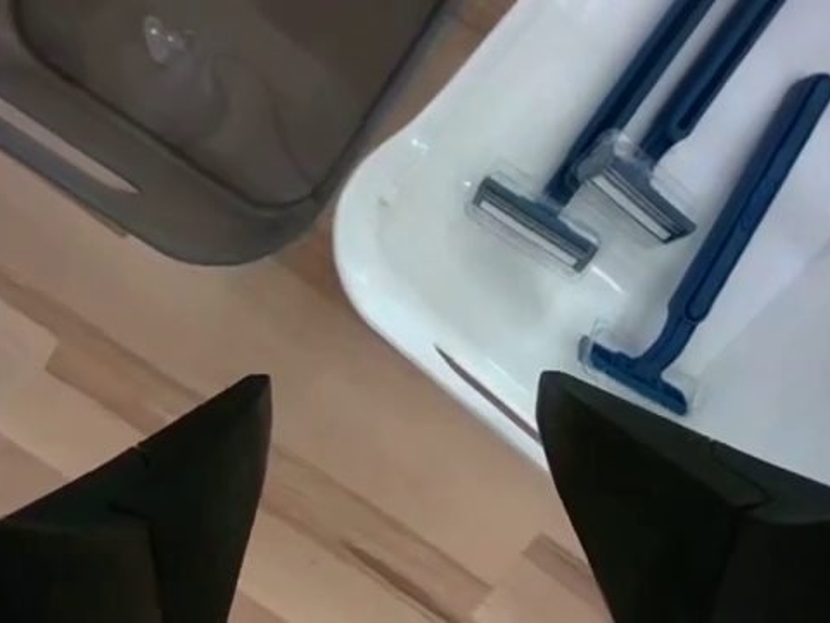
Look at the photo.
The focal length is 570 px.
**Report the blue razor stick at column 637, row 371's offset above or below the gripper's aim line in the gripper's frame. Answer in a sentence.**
You'd move 1.1 in down.

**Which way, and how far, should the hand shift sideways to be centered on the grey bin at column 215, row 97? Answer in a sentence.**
It's 2.4 in to the left.

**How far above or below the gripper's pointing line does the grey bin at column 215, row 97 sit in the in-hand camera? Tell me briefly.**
Target offset 2.2 in up.

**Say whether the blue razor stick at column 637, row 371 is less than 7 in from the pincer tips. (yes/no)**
yes

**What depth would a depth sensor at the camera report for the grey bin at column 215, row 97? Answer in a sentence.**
The grey bin at column 215, row 97 sits about 7.3 in away.

